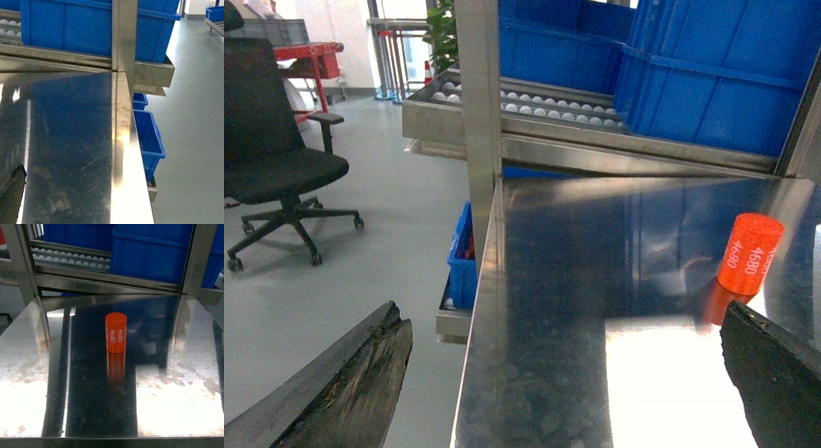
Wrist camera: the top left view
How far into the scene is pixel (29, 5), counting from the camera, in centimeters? 73.7 centimeters
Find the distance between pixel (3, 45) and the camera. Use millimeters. 745 millimeters
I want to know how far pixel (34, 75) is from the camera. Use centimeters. 72.0 centimeters
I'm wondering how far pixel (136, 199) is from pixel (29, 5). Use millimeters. 639 millimeters
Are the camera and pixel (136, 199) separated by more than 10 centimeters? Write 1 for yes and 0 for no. 1
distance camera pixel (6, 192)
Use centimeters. 8.5 centimeters
